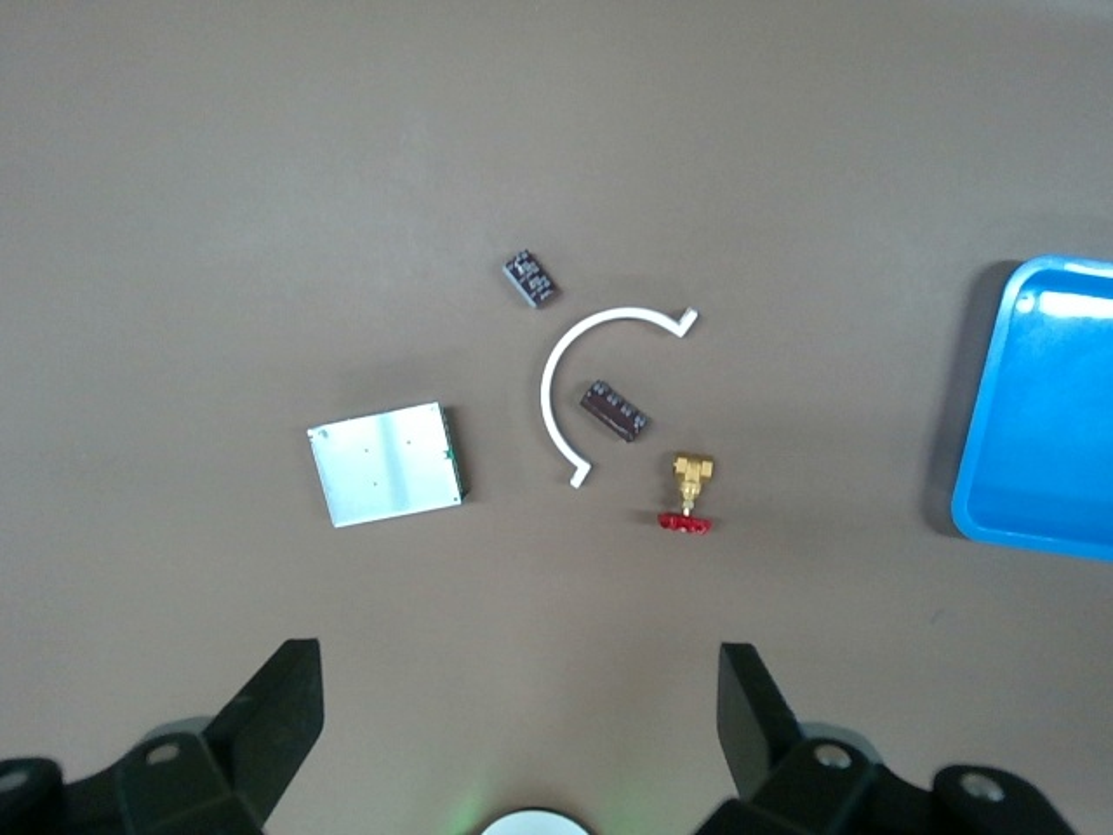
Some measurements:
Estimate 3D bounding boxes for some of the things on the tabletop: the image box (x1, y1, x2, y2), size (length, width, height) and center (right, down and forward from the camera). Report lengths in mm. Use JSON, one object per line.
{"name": "white curved plastic part", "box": [541, 306, 699, 489], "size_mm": [194, 93, 21], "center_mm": [38, -40, 637]}

